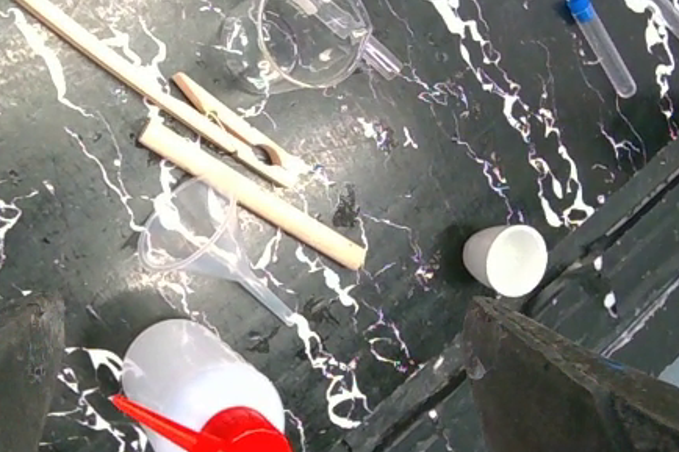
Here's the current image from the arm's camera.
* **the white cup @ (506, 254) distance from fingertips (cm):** 31.0
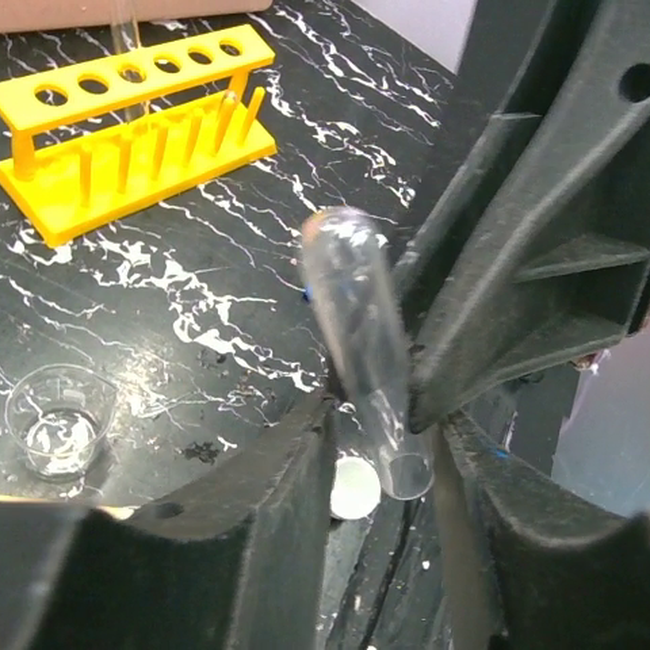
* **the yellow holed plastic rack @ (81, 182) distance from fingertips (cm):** 39.3
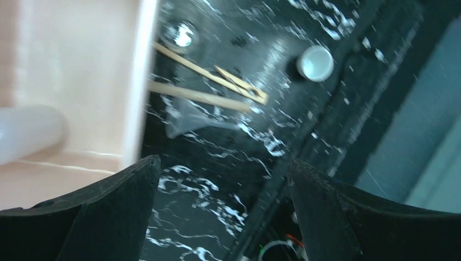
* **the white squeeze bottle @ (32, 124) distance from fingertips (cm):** 25.9
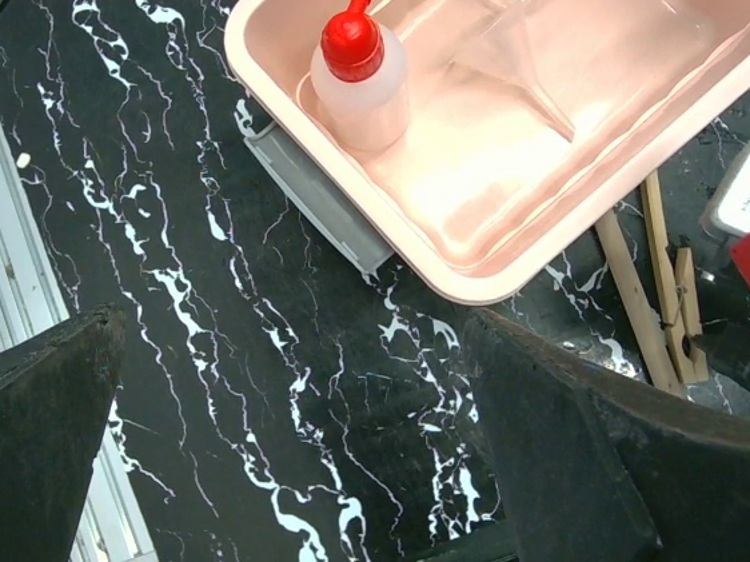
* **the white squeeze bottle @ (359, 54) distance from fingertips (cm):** 20.2
